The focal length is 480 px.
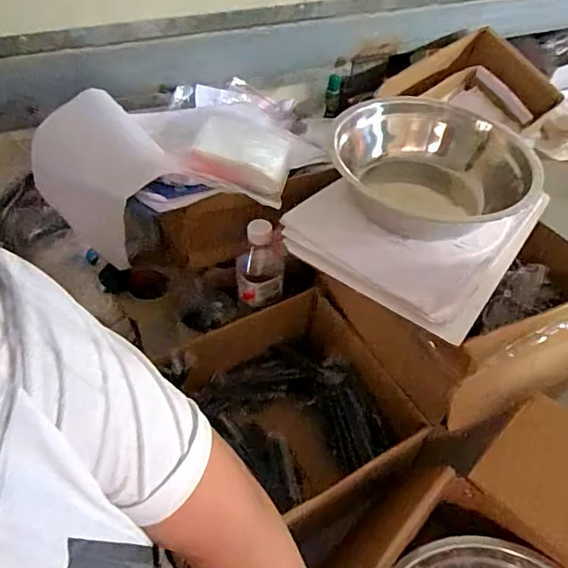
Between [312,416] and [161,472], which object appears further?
[312,416]

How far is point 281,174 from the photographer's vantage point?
0.671 meters

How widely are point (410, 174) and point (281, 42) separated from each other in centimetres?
33.9

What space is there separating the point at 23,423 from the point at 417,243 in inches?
18.03

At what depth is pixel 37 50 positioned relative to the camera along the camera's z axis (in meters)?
0.711

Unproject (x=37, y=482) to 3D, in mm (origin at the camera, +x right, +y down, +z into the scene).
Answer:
(-125, 101, 246)

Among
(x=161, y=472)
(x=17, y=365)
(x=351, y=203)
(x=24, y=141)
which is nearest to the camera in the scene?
(x=17, y=365)

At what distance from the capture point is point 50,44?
708 millimetres

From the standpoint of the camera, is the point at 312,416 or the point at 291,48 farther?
the point at 291,48

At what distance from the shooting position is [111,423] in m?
0.278

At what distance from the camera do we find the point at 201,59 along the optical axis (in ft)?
2.658

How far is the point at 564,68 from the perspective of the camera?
114.8cm

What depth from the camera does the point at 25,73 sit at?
0.744 metres

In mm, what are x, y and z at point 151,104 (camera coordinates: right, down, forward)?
(-222, -302, 811)

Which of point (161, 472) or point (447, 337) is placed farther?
point (447, 337)

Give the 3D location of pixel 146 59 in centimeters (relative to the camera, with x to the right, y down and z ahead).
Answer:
(-22.4, -36.8, 79.1)

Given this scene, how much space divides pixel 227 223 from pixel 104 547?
443 millimetres

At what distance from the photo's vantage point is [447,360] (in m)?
0.508

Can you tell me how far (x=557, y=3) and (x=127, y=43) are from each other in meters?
0.829

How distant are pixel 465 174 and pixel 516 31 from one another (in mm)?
539

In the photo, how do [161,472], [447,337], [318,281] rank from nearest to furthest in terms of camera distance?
[161,472]
[447,337]
[318,281]

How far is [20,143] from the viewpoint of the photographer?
30.73 inches

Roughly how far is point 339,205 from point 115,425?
1.344ft
